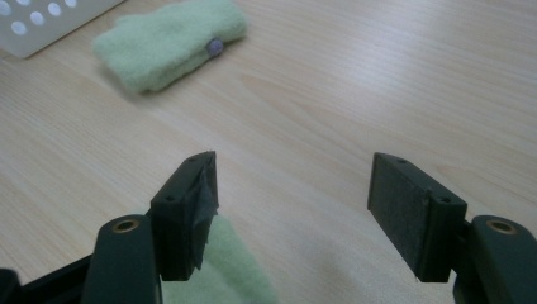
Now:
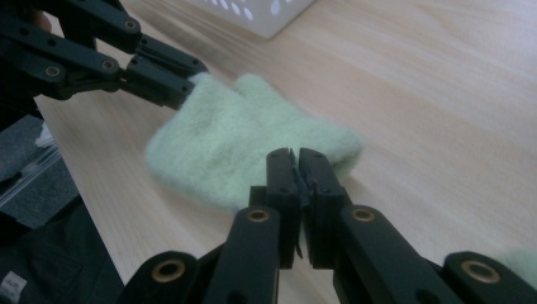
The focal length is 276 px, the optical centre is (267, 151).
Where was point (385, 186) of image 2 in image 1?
[90, 180]
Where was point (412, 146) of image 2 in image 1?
[122, 145]
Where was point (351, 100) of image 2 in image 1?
[85, 111]
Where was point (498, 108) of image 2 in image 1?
[191, 112]
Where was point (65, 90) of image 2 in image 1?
moved
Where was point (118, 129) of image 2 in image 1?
out of view
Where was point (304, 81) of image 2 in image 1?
[48, 96]
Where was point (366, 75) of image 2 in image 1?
[104, 90]
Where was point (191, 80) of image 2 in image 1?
out of view
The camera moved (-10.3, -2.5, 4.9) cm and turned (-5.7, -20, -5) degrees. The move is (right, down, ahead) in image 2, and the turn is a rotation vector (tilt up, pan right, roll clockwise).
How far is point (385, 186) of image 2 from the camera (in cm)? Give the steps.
In image 1: (90, 180)
Lens distortion: small
Corrected for the turn = (90, 180) rotated by (5.7, 20, 5) degrees = (205, 141)
Disparity in x = 205 − 385 = -180 px
Pixels from centre = 205 − 267 = -62 px
Depth = (focal length × move right − pixels from centre × move ahead) ÷ disparity = (276 × (-10.3) − (-62) × 4.9) ÷ (-180) = (-2842.8 − (-303.8)) ÷ (-180) = -2539 ÷ (-180) = 14.1 cm
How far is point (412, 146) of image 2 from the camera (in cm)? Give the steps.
In image 1: (122, 145)
Lens distortion: small
Corrected for the turn = (122, 145) rotated by (5.7, 20, 5) degrees = (231, 112)
Disparity in x = 231 − 412 = -181 px
Pixels from centre = 231 − 267 = -36 px
Depth = (focal length × move right − pixels from centre × move ahead) ÷ disparity = (276 × (-10.3) − (-36) × 4.9) ÷ (-181) = (-2842.8 − (-176.4)) ÷ (-181) = -2666.4 ÷ (-181) = 14.7 cm
